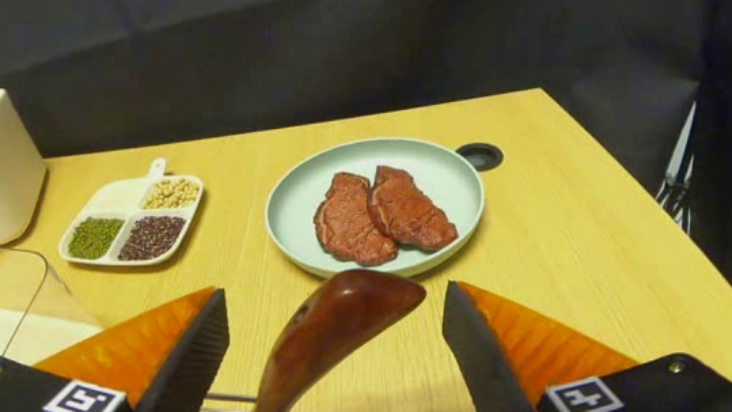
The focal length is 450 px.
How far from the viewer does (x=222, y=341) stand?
147 mm

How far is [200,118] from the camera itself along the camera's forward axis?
59.2cm

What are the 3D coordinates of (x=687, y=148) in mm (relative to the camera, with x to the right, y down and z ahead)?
(591, -73, 631)

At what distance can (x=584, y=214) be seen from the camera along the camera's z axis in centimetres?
38.4

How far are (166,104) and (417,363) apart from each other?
0.518m

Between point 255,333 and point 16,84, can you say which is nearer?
point 255,333

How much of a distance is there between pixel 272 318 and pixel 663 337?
0.314 m

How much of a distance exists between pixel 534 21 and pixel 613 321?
458mm

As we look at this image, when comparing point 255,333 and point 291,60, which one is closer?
point 255,333

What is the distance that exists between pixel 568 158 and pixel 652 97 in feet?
0.955

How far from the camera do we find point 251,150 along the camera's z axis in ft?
1.818

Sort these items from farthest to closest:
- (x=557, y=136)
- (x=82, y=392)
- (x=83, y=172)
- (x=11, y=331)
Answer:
1. (x=83, y=172)
2. (x=557, y=136)
3. (x=11, y=331)
4. (x=82, y=392)

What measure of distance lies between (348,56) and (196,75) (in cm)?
21.7

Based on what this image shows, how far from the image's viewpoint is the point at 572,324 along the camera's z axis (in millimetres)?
300

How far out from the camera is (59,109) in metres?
0.559

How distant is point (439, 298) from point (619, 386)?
26.9cm

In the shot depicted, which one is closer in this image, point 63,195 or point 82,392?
point 82,392

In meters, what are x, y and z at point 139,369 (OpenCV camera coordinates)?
(-0.057, 0.053, 0.097)

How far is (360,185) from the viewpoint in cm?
44.5

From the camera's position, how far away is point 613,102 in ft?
1.926

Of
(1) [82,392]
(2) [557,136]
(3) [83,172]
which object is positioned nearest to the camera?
(1) [82,392]

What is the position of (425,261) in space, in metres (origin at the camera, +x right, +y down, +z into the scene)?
(0.048, 0.052, 0.348)

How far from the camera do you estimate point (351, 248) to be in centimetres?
38.2
